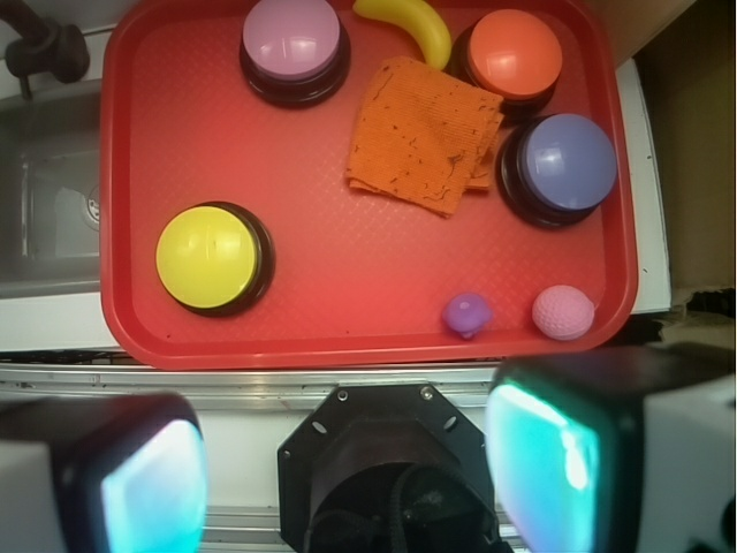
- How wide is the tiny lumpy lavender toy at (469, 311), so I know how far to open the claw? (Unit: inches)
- ~1.3 in
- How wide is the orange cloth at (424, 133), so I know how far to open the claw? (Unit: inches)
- ~3.8 in
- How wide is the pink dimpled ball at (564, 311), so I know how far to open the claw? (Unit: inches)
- ~1.6 in
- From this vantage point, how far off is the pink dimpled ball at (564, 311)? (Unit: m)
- ~0.260 m
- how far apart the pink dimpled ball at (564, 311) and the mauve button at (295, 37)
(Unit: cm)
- ~27.4 cm
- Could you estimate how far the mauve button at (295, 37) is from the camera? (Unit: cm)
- ~26.7 cm
